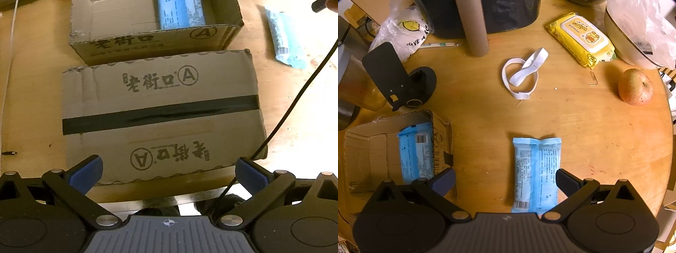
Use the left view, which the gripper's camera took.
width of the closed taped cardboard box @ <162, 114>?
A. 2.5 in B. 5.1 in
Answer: B. 5.1 in
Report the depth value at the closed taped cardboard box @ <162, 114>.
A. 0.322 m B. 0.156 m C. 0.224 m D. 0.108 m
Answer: C. 0.224 m
